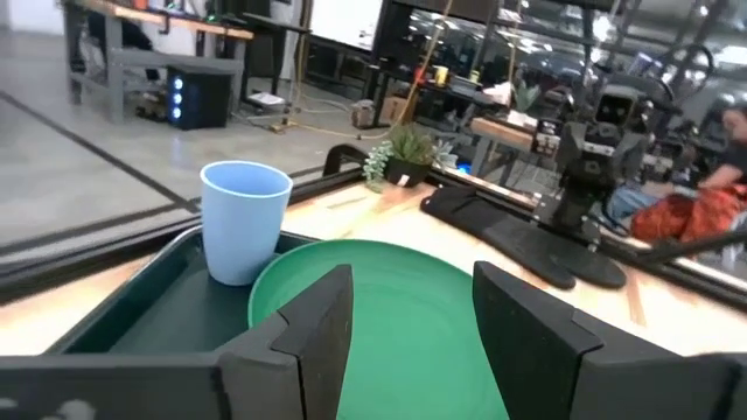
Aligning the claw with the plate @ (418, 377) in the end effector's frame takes 23 millimetres right and 175 millimetres down.
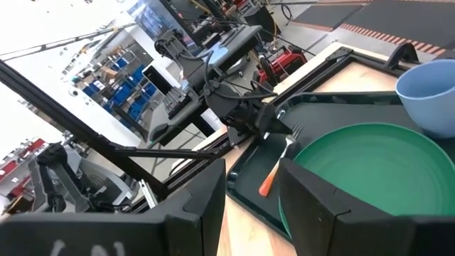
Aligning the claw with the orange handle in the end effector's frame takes 67 millimetres right and 249 millimetres down.
